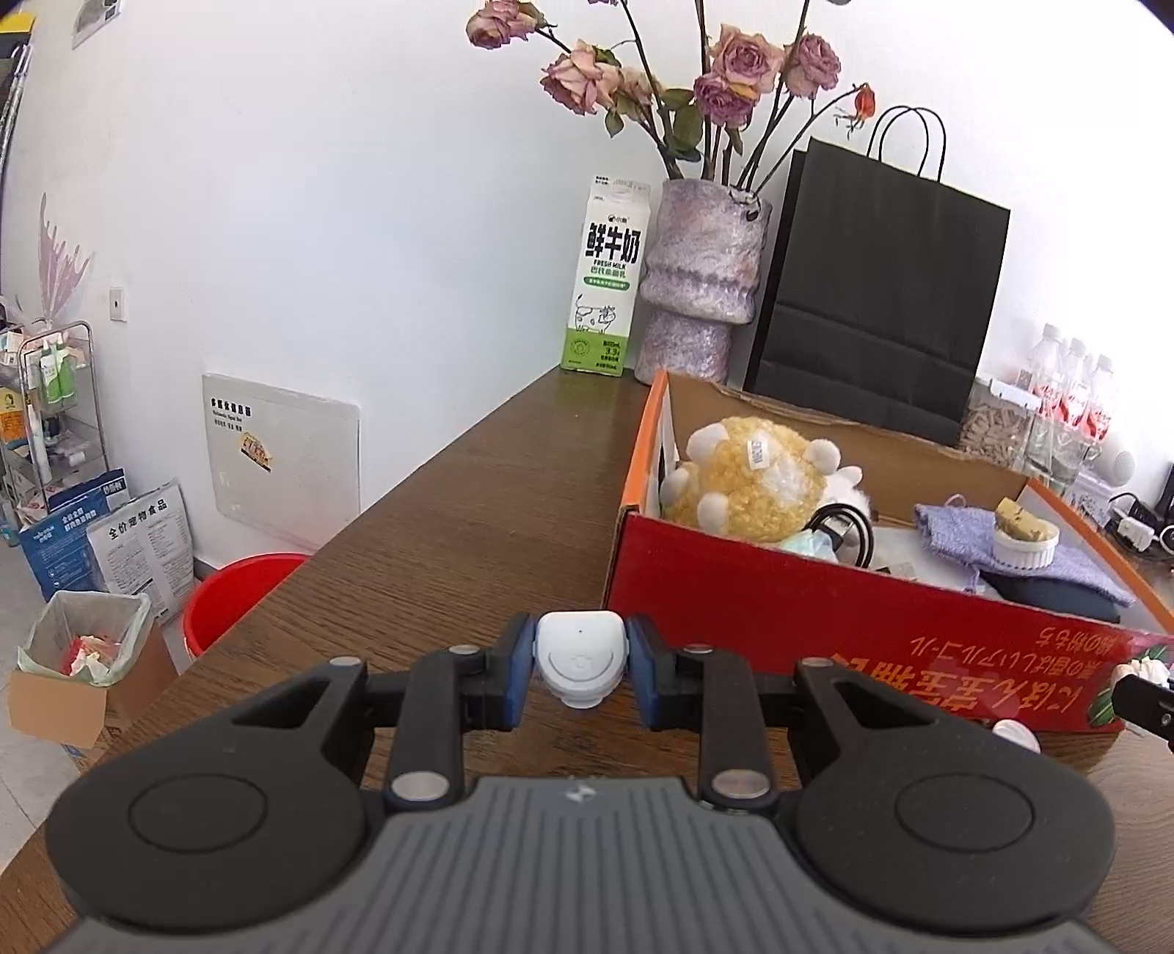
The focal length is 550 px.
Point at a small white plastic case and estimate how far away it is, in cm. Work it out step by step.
Location: (580, 650)
Endpoints: (580, 611), (580, 708)
Size in pixels = 708 − 611 = 97 px
True size ≈ 2.3 cm
Distance from the camera = focal length × true size / size in pixels = 550 × 2.3 / 97 = 13.0 cm
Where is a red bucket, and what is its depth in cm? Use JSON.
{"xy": [242, 584], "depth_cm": 86.5}
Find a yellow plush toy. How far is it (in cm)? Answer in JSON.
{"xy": [752, 481], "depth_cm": 21.0}
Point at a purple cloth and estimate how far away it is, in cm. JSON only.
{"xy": [960, 534], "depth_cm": 25.2}
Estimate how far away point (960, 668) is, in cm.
17.4
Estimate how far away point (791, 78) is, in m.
0.392
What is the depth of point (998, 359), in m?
0.580
